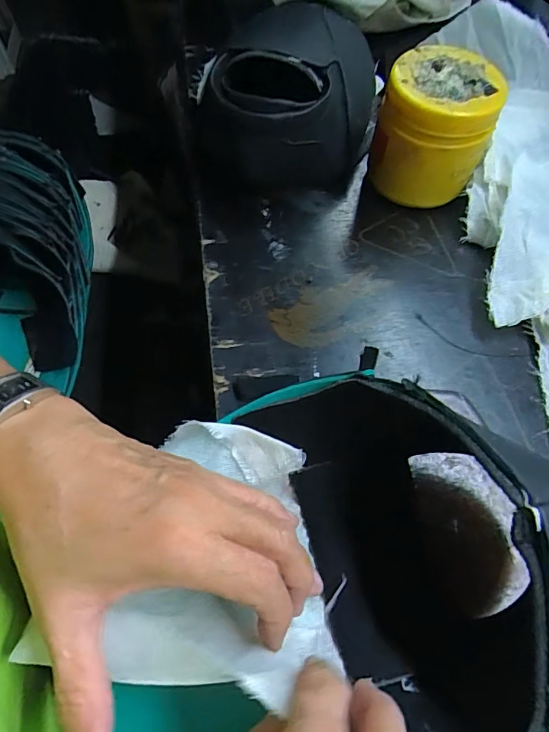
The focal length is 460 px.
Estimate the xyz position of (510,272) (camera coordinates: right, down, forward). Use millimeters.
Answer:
(183, -73, 357)

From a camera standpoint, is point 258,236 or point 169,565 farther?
point 258,236

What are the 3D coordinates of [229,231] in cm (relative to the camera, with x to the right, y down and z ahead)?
(-3.9, -11.8, 40.3)

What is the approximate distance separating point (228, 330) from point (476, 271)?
0.711ft

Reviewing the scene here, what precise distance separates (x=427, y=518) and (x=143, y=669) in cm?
16.9

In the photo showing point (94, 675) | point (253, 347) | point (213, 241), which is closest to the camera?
point (94, 675)

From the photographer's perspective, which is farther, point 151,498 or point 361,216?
point 361,216

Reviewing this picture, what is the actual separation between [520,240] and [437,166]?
8.8 cm

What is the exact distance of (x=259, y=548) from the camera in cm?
20.6

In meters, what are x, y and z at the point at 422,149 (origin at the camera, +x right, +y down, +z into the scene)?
(0.115, -0.169, 0.358)

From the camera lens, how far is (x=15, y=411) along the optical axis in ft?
0.713

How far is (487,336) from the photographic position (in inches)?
14.03

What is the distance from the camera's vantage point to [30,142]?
0.642 m

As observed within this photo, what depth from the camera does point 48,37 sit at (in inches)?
37.72

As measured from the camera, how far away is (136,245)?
68.1 centimetres

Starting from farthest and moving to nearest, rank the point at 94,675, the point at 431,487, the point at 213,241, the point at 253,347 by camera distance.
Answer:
the point at 213,241 → the point at 253,347 → the point at 431,487 → the point at 94,675

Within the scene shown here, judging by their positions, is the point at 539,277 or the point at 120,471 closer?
the point at 120,471

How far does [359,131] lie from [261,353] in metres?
0.234

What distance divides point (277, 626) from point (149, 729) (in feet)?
0.243

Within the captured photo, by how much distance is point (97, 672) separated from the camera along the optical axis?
0.178 metres

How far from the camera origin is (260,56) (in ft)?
1.179

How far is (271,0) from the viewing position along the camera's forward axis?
0.480m

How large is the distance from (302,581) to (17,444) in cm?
14.5
